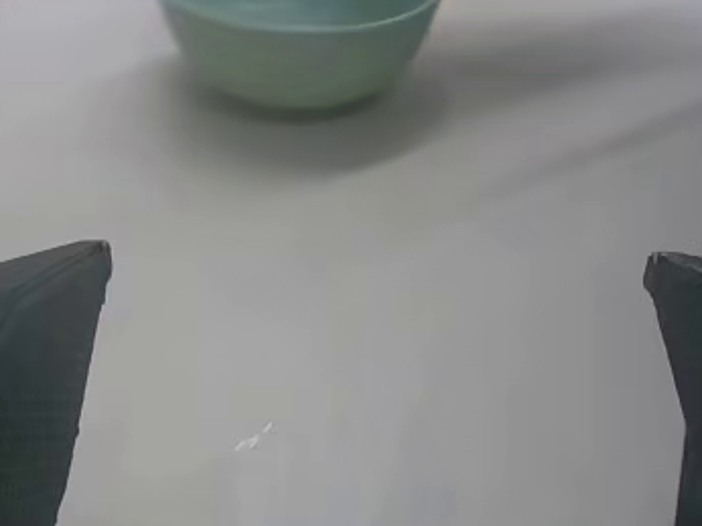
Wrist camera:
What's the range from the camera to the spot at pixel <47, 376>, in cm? 7.9 cm.
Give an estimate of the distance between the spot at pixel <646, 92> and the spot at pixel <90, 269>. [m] 0.355 m.
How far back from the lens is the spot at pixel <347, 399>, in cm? 23.5 cm.
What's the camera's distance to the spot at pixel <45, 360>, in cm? 7.9 cm.
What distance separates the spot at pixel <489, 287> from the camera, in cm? 27.7 cm.
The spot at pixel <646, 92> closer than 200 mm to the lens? No.
